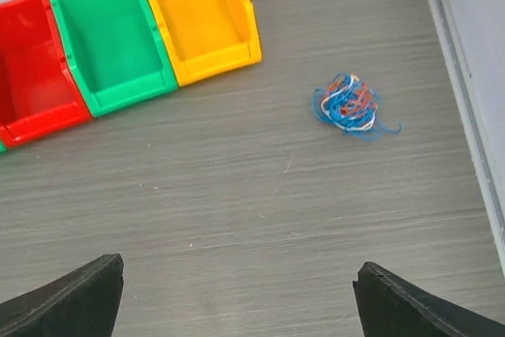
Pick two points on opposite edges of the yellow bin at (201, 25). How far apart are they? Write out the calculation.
Physical size ≈ 11.9 cm
Edges: (160, 30), (250, 0)
Size in the image = sqrt((250 - 160)^2 + (30 - 0)^2) = 95 px
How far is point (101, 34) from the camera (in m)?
0.595
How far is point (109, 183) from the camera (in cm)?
53.4
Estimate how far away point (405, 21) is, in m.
0.588
